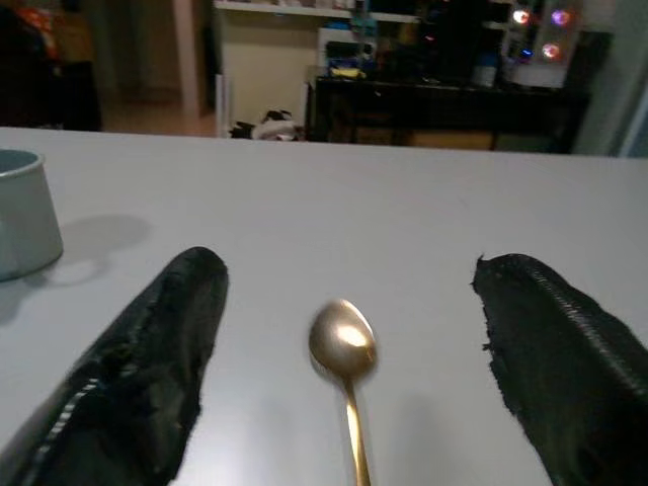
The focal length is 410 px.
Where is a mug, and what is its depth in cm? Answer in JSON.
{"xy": [30, 235], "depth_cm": 28.5}
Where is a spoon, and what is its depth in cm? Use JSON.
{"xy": [340, 339], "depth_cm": 22.8}
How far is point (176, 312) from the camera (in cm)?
7.2
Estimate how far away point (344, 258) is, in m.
0.341
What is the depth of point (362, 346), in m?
0.226
